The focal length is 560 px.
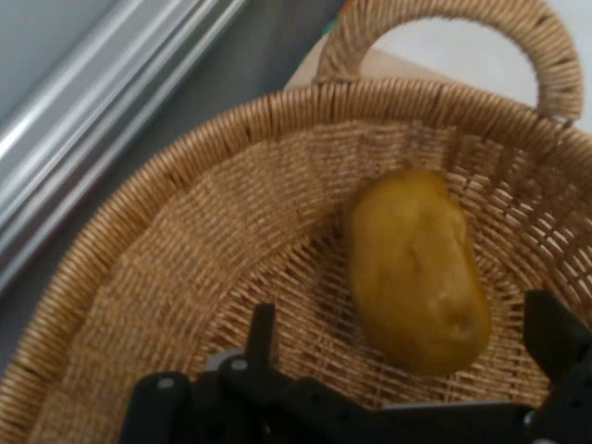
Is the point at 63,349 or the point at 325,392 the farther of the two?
the point at 63,349

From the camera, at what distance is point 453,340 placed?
9.04 inches

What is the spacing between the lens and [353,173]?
0.281m

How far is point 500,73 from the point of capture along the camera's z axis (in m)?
0.345

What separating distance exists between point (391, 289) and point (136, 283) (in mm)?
113

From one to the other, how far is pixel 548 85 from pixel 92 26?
278mm

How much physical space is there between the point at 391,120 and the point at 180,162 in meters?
0.100

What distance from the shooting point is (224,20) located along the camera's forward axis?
1.289 feet

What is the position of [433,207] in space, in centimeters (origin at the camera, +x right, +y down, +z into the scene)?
(6.0, -0.6, 24.6)

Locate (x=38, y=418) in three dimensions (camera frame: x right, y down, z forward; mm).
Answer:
(-101, 77, 220)

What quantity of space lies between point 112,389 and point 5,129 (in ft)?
0.545

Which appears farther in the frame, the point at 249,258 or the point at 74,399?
the point at 249,258

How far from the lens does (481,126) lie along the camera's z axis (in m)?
0.252

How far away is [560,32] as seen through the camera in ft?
0.700

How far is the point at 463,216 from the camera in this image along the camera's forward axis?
0.247 m

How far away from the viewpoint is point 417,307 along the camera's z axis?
0.758ft

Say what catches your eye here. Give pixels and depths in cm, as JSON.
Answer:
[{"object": "potato", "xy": [416, 268], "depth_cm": 23.5}]

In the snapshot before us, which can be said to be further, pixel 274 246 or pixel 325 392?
pixel 274 246
